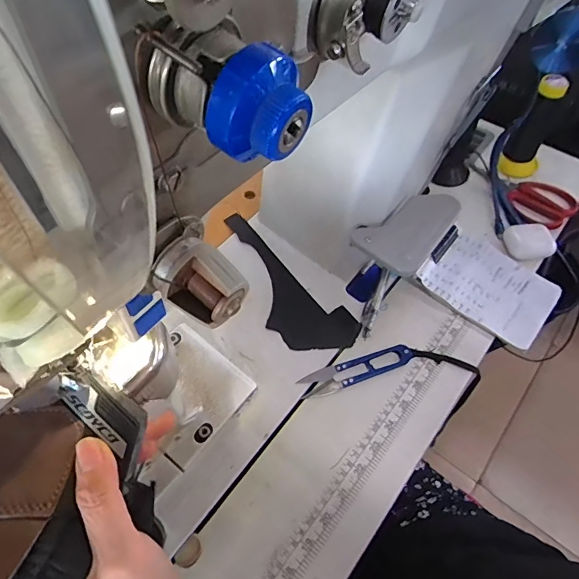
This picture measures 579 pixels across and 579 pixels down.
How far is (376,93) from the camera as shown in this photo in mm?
308

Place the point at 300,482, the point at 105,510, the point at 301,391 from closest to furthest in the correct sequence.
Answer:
1. the point at 105,510
2. the point at 300,482
3. the point at 301,391

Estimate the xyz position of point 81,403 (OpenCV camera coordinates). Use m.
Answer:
(-0.110, 0.061, 0.233)

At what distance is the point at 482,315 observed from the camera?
0.487 metres

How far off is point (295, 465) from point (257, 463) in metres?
0.035

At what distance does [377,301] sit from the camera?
19.48 inches

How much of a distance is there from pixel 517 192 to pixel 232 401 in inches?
19.21

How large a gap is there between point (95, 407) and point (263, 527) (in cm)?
21.5

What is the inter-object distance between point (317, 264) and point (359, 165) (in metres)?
0.170

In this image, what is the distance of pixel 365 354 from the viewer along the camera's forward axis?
46.2 centimetres

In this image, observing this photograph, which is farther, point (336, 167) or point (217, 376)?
point (217, 376)

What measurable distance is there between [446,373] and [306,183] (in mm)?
241

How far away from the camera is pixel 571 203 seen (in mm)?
617

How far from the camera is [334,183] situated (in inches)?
15.85

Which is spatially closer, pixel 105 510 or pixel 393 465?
pixel 105 510

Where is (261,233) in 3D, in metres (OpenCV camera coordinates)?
(-0.034, -0.066, 0.524)

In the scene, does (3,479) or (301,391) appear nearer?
(3,479)

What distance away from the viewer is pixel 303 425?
1.383 ft

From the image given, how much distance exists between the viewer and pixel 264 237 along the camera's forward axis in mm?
522

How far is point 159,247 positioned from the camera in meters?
0.126

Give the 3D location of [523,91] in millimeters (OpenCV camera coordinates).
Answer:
(372, -315, 700)

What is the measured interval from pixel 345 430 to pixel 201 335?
0.171m

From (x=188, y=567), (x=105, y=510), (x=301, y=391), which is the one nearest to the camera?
(x=105, y=510)
